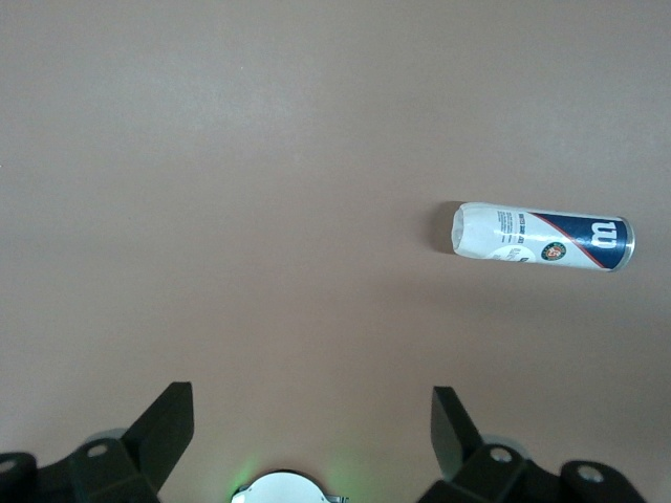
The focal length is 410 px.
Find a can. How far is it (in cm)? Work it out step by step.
Location: (488, 231)
Edges: (453, 228), (634, 245)
Size in the image = sqrt((634 - 453)**2 + (245 - 228)**2) = 182 px
Actual size ~ 22.4 cm
Distance = focal length * actual size / size in the image = 410 * 22.4 / 182 = 50.5 cm
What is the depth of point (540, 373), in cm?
63.3
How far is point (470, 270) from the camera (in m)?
0.60
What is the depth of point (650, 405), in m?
0.64
